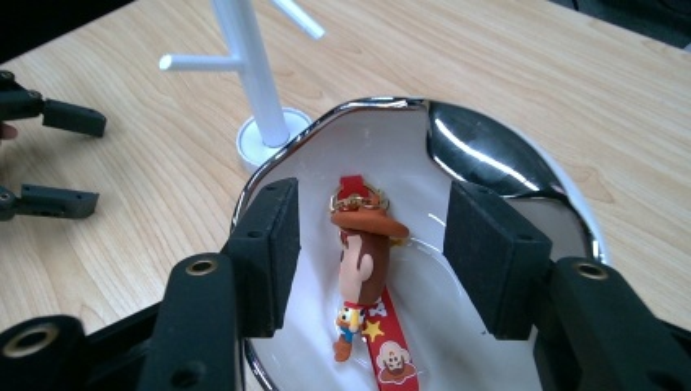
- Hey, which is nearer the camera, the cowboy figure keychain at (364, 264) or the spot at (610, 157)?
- The cowboy figure keychain at (364, 264)
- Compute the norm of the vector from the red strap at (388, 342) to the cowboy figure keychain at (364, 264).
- Around 3.9 centimeters
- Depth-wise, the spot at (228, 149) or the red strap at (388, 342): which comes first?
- The red strap at (388, 342)
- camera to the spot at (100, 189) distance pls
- Around 26.5 centimeters
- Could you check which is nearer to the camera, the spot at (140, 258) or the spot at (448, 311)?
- The spot at (448, 311)
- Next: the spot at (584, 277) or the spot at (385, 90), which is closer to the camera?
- The spot at (584, 277)
